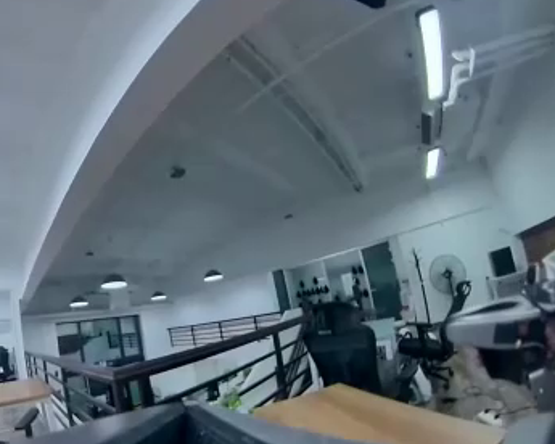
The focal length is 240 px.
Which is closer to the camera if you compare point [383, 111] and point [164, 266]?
point [383, 111]
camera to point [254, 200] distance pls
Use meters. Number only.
5.34
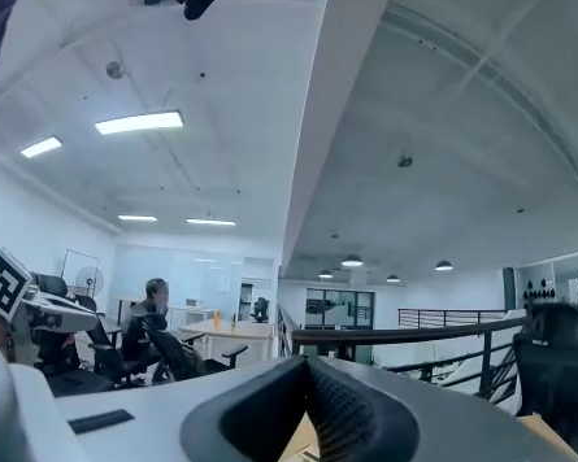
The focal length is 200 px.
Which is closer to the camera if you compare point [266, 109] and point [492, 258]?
point [266, 109]
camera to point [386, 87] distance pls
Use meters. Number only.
1.92
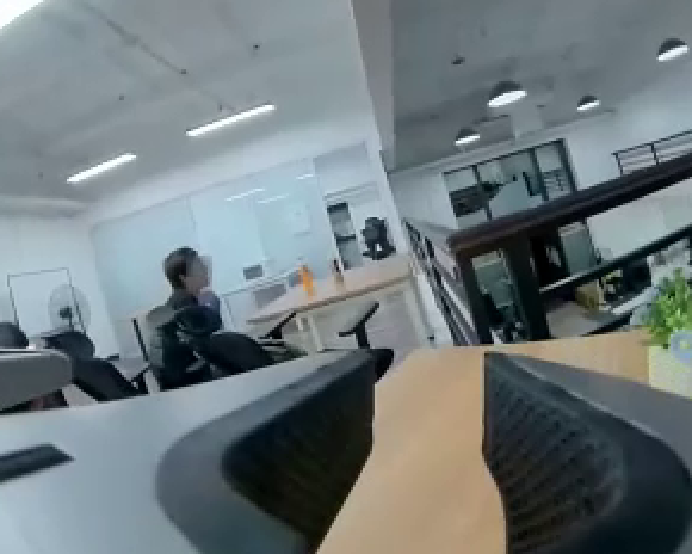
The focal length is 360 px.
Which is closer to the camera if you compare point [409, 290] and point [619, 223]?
point [409, 290]
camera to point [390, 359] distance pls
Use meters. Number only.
1.76
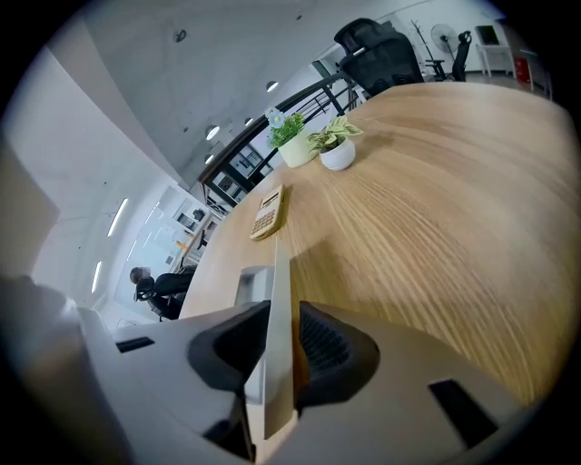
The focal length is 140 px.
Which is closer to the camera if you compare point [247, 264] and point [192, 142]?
point [247, 264]
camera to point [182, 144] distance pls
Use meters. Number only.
3.42
